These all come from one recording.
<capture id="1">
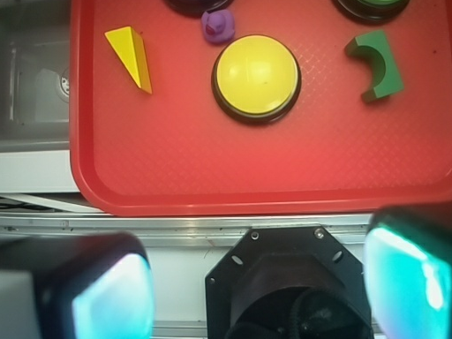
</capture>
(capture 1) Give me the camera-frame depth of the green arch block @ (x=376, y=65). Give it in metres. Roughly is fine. 0.28m
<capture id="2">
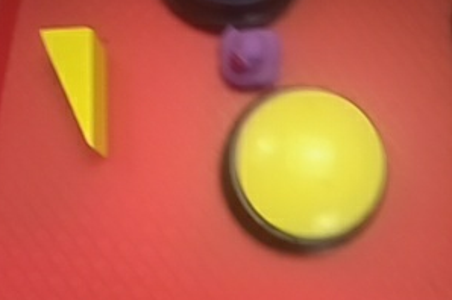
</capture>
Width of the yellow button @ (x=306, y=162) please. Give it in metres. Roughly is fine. 0.08m
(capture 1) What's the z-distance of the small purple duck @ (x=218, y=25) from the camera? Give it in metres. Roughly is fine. 0.27m
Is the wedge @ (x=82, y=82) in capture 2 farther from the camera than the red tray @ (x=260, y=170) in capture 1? no
